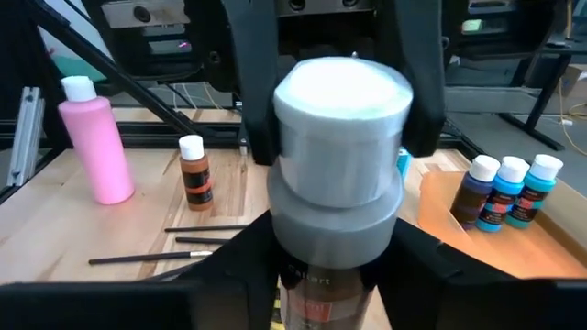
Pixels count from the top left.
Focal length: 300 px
Question: Which direction, right or left as seen in the image, should the pink bottle seen at (96, 146) be nudged to get it closer to the small brown bottle seen at (195, 172)?
a: left b: right
Answer: b

Question: With the camera turning rightward, would whatever is at the centre of the current view leave the shot earlier or later than the small brown bottle seen at (195, 172)?
a: later b: earlier
Answer: a

